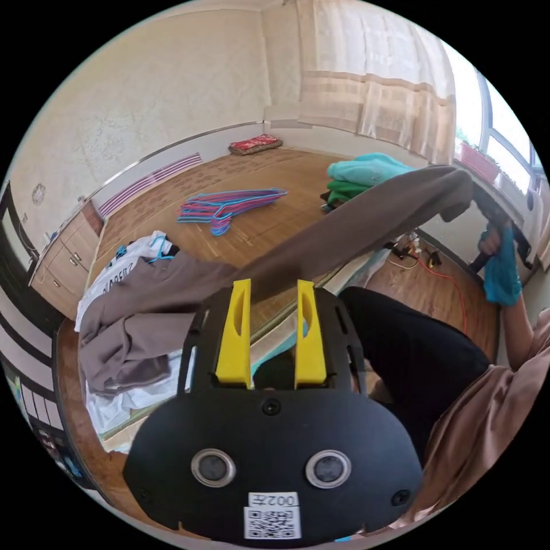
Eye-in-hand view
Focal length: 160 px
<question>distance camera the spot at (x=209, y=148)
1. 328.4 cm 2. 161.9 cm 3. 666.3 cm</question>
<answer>2.</answer>
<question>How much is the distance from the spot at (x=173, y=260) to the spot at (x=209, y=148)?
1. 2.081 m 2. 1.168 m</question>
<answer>1.</answer>
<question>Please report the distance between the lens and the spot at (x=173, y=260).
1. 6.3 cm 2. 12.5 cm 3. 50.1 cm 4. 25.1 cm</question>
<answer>3.</answer>
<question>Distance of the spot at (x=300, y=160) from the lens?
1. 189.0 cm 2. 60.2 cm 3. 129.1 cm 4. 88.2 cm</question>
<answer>3.</answer>
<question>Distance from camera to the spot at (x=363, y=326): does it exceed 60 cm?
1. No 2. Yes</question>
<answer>1.</answer>
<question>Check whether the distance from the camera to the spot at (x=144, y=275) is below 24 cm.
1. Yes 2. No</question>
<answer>2.</answer>
